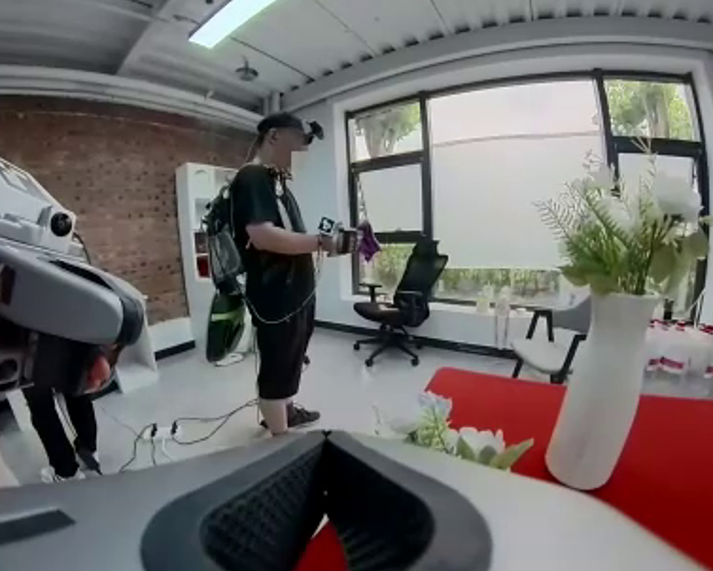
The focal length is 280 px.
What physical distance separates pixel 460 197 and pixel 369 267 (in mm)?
1304

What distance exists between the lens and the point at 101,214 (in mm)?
1986

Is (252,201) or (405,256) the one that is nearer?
(252,201)

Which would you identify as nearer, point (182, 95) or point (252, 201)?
point (252, 201)

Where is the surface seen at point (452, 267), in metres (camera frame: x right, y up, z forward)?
(1.029, 0.194, 2.997)

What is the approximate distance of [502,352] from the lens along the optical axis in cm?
247.0

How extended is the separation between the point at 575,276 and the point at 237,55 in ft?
10.491

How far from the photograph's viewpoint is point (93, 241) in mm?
1949

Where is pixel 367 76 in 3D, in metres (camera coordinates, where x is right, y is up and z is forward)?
(0.148, 2.134, 2.575)

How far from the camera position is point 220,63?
2.227 metres

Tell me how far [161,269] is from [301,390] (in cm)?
190.5

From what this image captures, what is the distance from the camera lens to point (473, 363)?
94.57 inches

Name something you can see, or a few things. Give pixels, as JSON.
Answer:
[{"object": "vase", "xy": [600, 388]}]

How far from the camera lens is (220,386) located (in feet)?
6.678

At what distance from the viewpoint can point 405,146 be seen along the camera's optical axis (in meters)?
2.952

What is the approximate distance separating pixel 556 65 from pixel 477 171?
125.0cm

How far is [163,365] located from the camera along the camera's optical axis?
91.66 inches

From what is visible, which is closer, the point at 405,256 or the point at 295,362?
the point at 295,362
